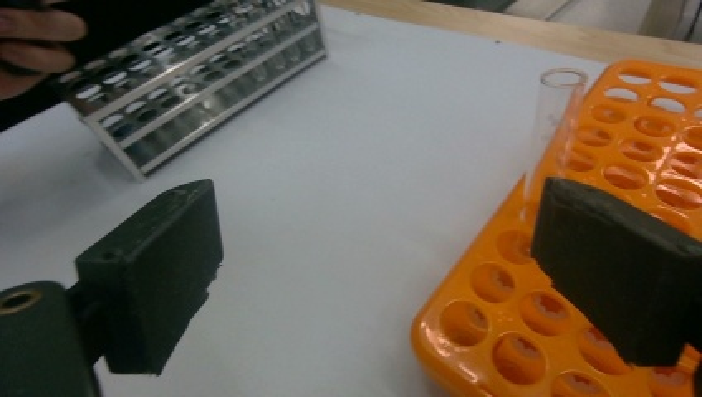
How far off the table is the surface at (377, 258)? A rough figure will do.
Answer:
About 0mm.
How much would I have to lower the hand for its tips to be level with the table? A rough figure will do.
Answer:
About 109mm.
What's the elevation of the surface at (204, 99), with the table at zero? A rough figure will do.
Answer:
About 33mm.
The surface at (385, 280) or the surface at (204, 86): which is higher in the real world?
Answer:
The surface at (204, 86).
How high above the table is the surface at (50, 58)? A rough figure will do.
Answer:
About 109mm.
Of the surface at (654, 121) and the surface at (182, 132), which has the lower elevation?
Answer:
The surface at (182, 132).
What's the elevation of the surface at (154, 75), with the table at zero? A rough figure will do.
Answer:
About 72mm.
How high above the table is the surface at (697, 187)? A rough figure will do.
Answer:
About 50mm.
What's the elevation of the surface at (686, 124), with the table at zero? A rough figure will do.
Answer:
About 49mm.
